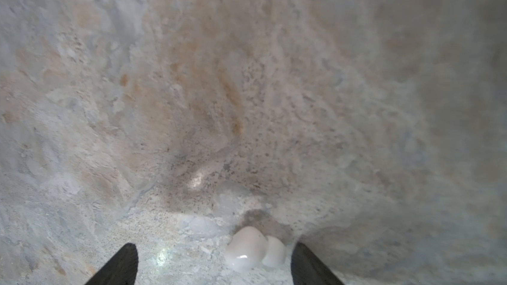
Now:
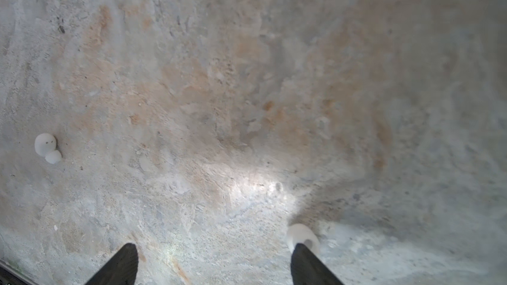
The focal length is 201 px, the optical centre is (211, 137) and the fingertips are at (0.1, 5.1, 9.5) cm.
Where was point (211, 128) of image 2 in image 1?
[80, 115]
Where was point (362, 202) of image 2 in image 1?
[233, 172]
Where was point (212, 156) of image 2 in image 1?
[90, 146]
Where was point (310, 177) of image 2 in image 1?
[182, 153]
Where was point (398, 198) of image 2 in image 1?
[261, 161]
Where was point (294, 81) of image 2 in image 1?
[139, 47]
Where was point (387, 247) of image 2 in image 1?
[265, 215]
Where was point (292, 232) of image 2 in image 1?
[183, 216]
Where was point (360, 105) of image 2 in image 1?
[204, 65]
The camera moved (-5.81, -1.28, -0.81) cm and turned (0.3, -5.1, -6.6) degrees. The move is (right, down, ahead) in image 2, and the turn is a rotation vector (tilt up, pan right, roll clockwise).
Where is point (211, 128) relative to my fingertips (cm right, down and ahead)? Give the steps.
Match in image 1: (80, 115)
Lens distortion: small
Without the rotation = (80, 115) rotated by (-0.3, 5.1, 6.6) degrees = (107, 104)
Disparity in x = 107 − 211 = -104 px
Pixels from centre = 107 − 211 = -104 px
Depth = (focal length × move right − pixels from centre × move ahead) ÷ disparity = (201 × (-5.81) − (-104) × (-0.81)) ÷ (-104) = (-1167.81 − 84.24) ÷ (-104) = -1252.05 ÷ (-104) = 12.0 cm
Right of the camera = (x − centre x) × depth ÷ focal length = (211 − 211) × 12.0 ÷ 201 = 0.0 cm
Down from the camera = (y − centre y) × depth ÷ focal length = (128 − 137) × 12.0 ÷ 201 = -0.5 cm
Offset = (right, down, depth) − fingertips = (0.0, -0.5, 12.0) − (0.1, 5.1, 9.5) = (-0.1, -5.6, 2.5) cm
Is that point where the fingertips would close? no
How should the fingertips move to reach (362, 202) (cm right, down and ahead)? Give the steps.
Match in image 1: (233, 172)
Lens distortion: small
Without the rotation = (233, 172) rotated by (-0.3, 5.1, 6.6) degrees = (247, 177)
Disparity in x = 247 − 362 = -115 px
Pixels from centre = 247 − 211 = 36 px
Depth = (focal length × move right − pixels from centre × move ahead) ÷ disparity = (201 × (-5.81) − 36 × (-0.81)) ÷ (-115) = (-1167.81 − (-29.16)) ÷ (-115) = -1138.65 ÷ (-115) = 9.9 cm
Right of the camera ≈ 7.5 cm
Down from the camera ≈ 3.0 cm
Offset = (right, down, depth) − fingertips = (7.5, 3.0, 9.9) − (0.1, 5.1, 9.5) = (7.4, -2.1, 0.4) cm
Is that point where the fingertips would close? no
